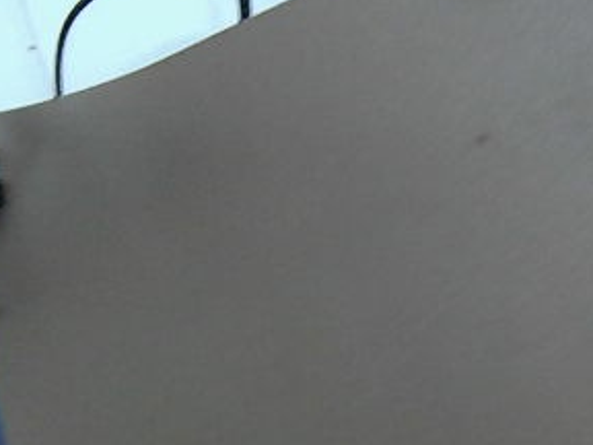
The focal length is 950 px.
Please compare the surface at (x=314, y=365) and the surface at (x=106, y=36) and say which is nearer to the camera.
the surface at (x=314, y=365)
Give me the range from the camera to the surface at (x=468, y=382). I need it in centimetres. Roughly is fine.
29 centimetres
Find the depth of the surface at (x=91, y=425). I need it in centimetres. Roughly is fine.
31 centimetres
